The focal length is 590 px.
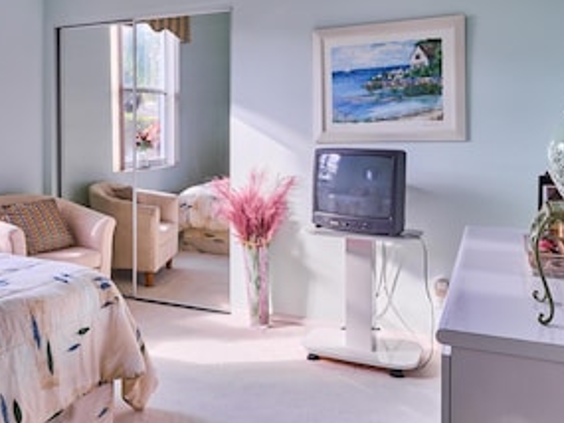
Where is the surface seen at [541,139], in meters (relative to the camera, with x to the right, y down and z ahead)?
(1.30, -0.40, 3.36)

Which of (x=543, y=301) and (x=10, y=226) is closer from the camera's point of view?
(x=543, y=301)

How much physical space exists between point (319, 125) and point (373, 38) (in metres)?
0.59

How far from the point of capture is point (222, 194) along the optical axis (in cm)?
378

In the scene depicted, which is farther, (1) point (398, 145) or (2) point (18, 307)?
(1) point (398, 145)

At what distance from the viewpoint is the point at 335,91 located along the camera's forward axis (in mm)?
3620

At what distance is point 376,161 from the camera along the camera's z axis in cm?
319

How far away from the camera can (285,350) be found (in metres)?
3.38

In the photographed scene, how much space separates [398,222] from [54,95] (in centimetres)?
277

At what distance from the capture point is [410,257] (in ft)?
11.8

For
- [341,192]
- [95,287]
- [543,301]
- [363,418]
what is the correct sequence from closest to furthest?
[543,301]
[95,287]
[363,418]
[341,192]

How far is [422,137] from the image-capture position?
3.51m

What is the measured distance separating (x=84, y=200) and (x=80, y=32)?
4.28 ft

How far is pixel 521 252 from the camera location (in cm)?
208

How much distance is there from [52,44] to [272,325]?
105 inches

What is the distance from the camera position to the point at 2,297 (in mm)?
1854

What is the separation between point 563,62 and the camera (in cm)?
328

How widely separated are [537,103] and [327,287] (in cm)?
153

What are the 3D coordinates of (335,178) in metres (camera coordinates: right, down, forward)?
(0.26, -0.19, 3.29)

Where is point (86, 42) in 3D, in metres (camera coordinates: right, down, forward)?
(-1.50, -1.30, 4.24)

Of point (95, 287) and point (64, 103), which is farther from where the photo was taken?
point (64, 103)

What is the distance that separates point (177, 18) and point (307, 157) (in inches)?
52.7

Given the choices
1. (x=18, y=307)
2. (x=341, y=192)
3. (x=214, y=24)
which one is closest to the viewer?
(x=18, y=307)
